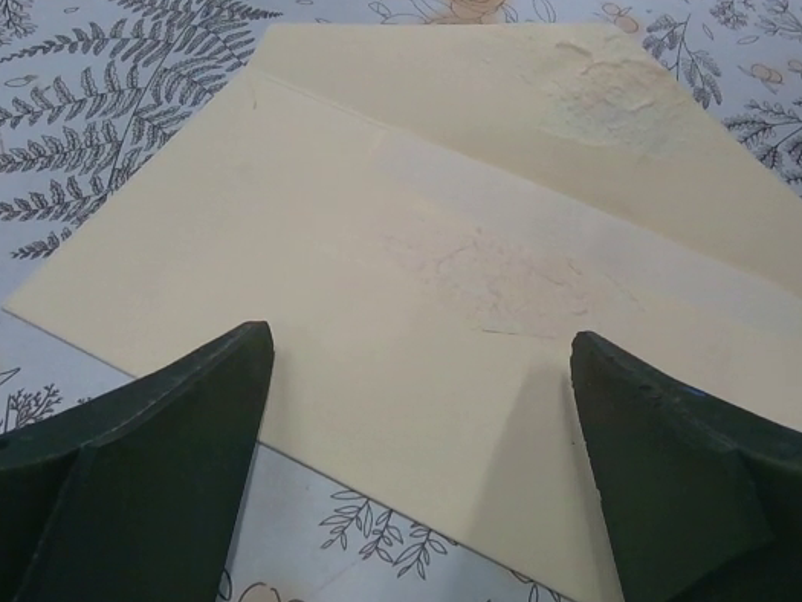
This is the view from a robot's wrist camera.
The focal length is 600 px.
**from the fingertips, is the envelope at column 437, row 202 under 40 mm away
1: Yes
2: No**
2: No

